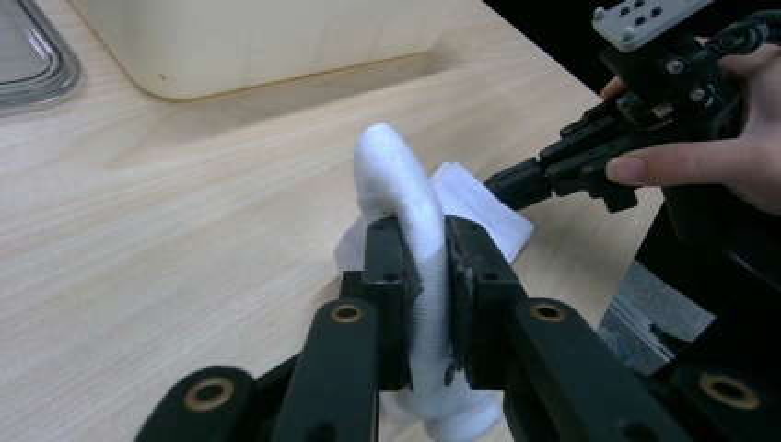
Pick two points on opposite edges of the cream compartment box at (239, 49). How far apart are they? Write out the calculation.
Actual size ~ 25.6 cm
Endpoints: (109, 49), (430, 49)
Apparent size = 430 - 109 = 321 px
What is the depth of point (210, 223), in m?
0.20
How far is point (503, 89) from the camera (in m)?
0.41
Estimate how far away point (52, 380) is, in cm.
14.2
